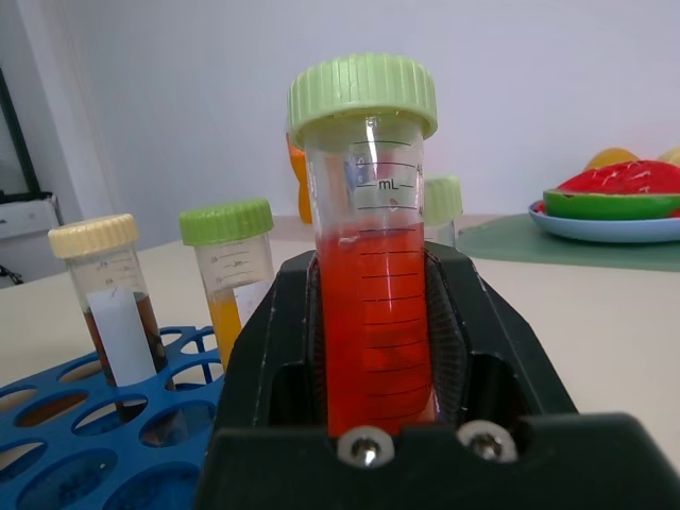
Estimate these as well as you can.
foreground pick, the spot at x=610, y=201 vs the spot at x=392, y=188: spot at x=392, y=188
the spot at x=243, y=354 camera distance (centimeters): 6.7
depth reading for the spot at x=400, y=136 (centimeters): 8.3
sensor-to-spot at x=77, y=273 distance (centimeters): 16.9
